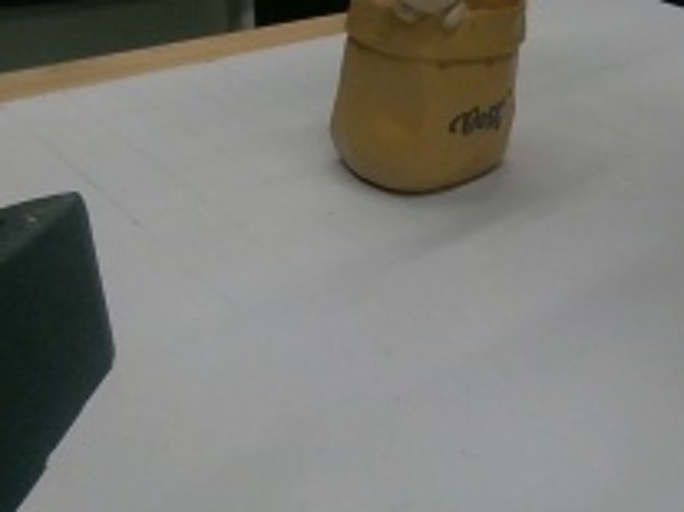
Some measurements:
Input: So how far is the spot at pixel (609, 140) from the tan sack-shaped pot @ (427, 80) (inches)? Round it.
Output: Around 5 inches.
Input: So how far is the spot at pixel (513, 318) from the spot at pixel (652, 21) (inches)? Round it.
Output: Around 17 inches.
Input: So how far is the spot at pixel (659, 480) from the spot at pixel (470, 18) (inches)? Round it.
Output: Around 7 inches.
